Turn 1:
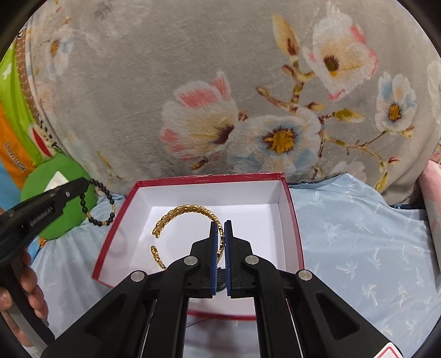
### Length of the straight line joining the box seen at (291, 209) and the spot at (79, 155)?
632 millimetres

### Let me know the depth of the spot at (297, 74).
228 millimetres

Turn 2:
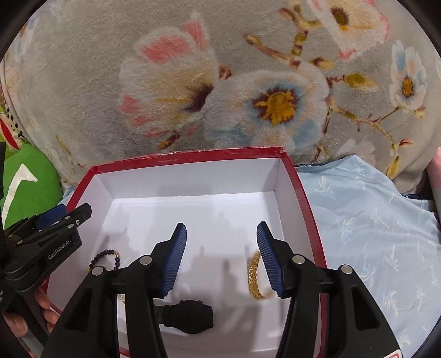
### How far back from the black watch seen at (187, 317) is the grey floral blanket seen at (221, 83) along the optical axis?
67 millimetres

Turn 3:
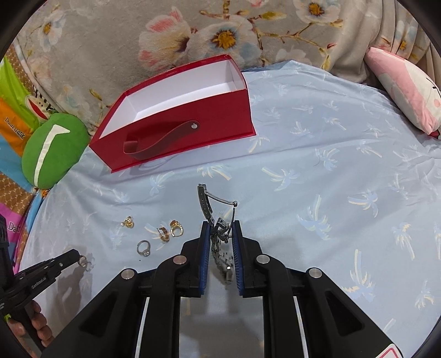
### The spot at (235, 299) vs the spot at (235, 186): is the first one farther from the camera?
No

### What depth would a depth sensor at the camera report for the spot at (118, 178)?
311 millimetres

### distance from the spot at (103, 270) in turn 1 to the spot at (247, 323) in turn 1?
264 millimetres

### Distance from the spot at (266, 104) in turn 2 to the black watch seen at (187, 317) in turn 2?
303 millimetres

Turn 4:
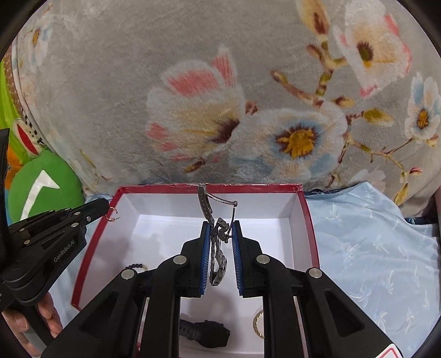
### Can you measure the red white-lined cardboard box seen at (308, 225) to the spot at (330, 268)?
119 millimetres

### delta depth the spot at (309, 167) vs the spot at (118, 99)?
69 millimetres

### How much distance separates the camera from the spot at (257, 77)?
191 millimetres

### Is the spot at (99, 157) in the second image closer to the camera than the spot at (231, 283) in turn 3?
No

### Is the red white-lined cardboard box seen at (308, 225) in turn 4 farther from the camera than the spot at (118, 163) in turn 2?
No

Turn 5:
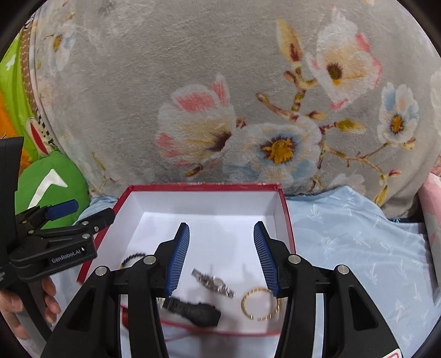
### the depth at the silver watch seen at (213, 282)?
255 millimetres

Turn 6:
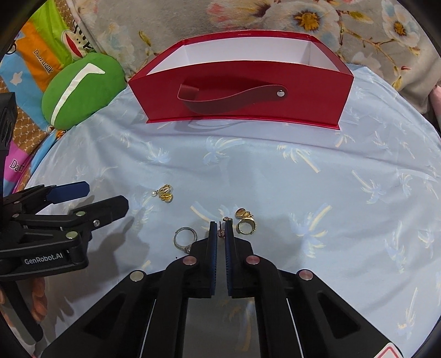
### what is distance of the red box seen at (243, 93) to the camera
182 millimetres

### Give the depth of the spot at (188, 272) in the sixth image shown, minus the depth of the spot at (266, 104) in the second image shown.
-162 millimetres

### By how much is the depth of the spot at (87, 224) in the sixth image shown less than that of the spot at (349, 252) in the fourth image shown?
145 millimetres

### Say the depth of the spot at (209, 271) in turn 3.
156 millimetres

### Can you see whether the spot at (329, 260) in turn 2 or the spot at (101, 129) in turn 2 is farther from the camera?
The spot at (101, 129) in turn 2

